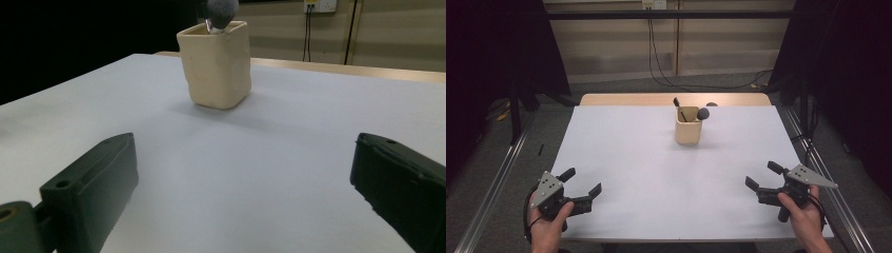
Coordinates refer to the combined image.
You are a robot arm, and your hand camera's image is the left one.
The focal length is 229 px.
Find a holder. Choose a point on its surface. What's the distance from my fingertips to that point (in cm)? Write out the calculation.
Where the fingertips would meet: pixel (240, 139), depth ≈ 11.2 cm
Holder: pixel (215, 63), depth ≈ 29.2 cm
Ahead = object depth - fingertip depth = 29.2 - 11.2 = 18.0 cm
Right of the fingertips ≈ -1.7 cm
Down from the fingertips ≈ -8.6 cm
Straight-line distance = √(ahead² + right² + down²) = √(18.0² + (-1.7)² + (-8.6)²) = 20.0 cm
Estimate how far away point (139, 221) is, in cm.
19.8
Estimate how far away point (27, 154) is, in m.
0.31
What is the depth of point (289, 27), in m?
1.43
